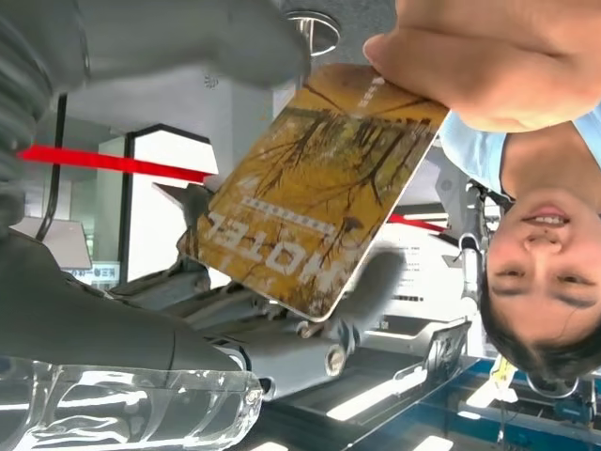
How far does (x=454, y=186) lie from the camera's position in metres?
3.08

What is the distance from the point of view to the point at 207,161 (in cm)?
346.4

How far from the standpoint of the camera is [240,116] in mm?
1342

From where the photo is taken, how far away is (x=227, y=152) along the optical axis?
132.5cm

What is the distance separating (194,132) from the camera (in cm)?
342.7
